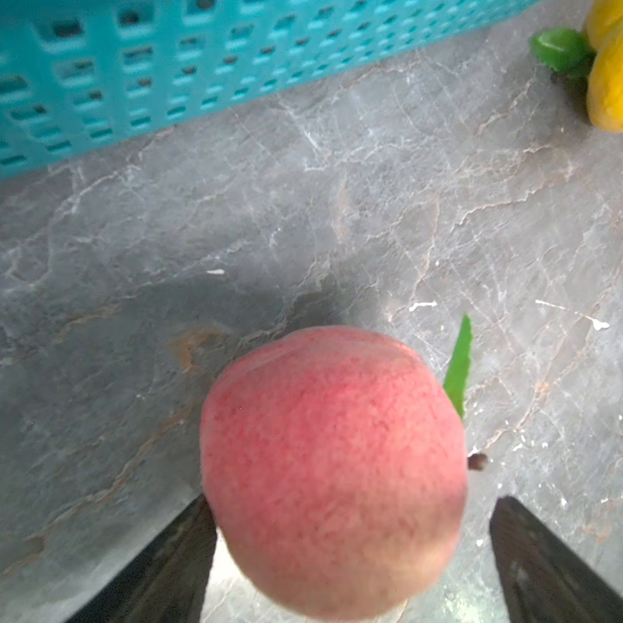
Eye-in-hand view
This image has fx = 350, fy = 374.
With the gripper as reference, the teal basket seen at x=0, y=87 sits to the left.
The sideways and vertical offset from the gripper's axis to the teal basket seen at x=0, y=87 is 2.6 inches to the left and 3.7 inches up.
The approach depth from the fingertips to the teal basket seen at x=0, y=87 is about 0.6 inches.
